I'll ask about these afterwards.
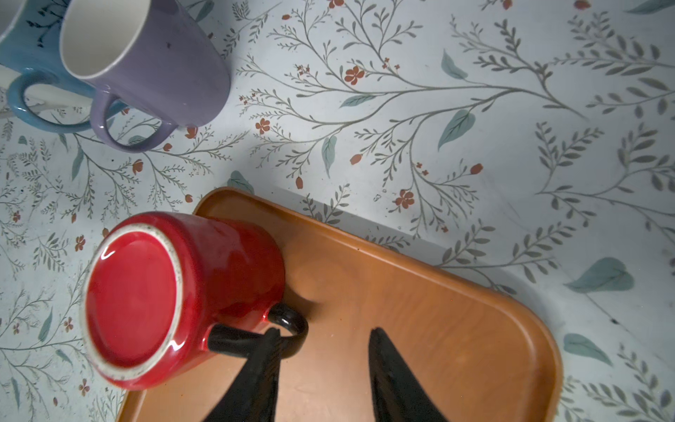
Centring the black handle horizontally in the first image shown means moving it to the right.
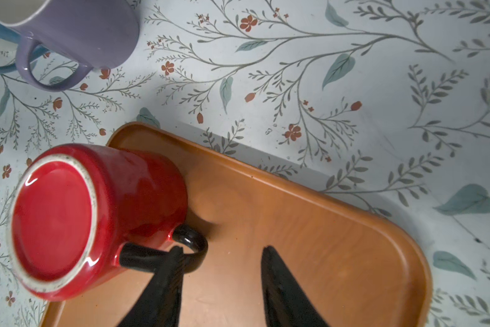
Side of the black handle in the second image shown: left.
